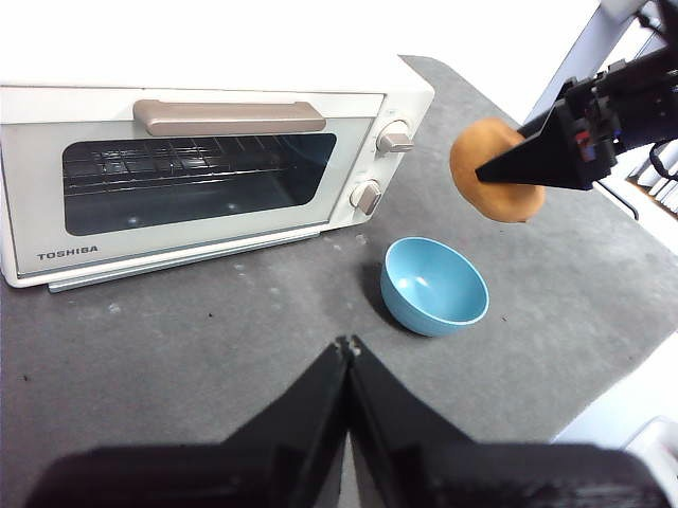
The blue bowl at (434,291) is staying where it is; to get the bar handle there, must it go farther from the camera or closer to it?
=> Farther
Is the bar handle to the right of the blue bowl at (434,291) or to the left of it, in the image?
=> Left
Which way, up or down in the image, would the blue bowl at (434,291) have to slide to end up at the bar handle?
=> Up
